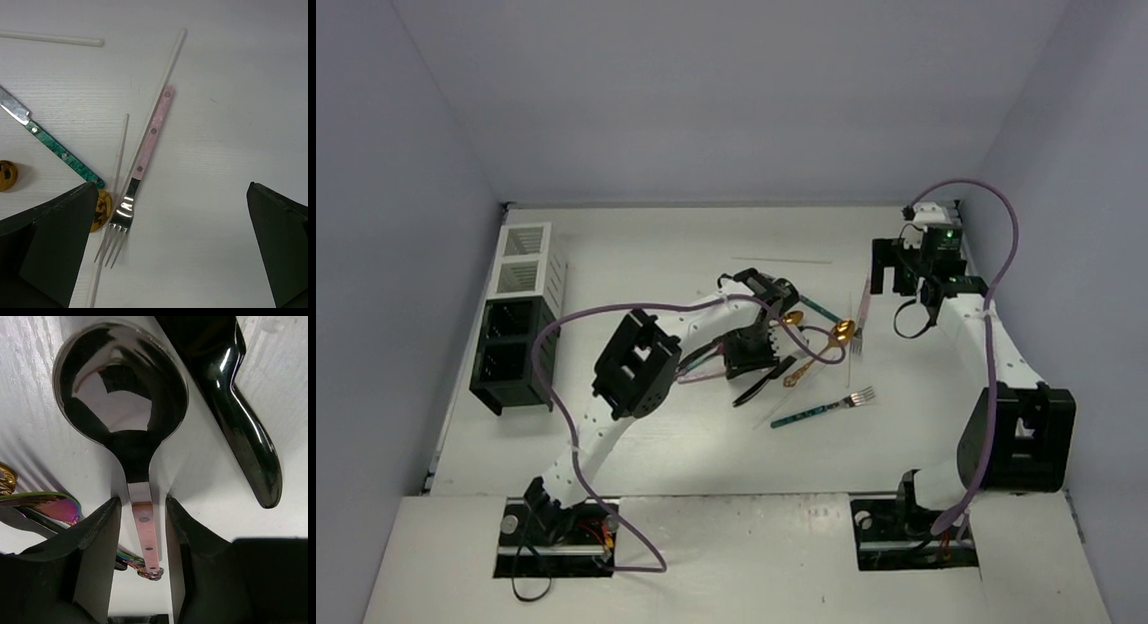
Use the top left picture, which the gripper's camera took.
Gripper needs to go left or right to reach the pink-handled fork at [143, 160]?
left
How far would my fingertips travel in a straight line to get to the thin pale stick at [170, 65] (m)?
0.199 metres
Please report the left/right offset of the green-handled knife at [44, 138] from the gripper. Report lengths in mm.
left by 146 millimetres
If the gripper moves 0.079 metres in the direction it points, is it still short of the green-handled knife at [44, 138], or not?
yes
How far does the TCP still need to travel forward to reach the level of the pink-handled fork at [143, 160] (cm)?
10.3 centimetres
